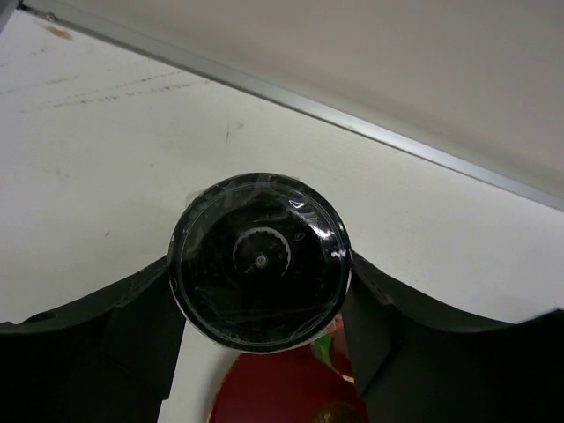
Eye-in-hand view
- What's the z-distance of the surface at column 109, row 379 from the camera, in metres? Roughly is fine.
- 0.08 metres
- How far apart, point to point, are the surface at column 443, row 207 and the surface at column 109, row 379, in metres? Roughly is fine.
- 0.48 metres
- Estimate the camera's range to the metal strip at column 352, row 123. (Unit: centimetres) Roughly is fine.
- 48 centimetres
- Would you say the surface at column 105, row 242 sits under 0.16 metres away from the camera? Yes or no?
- no
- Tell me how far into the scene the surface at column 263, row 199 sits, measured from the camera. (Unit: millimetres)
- 117 millimetres
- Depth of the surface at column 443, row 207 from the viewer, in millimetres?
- 475 millimetres
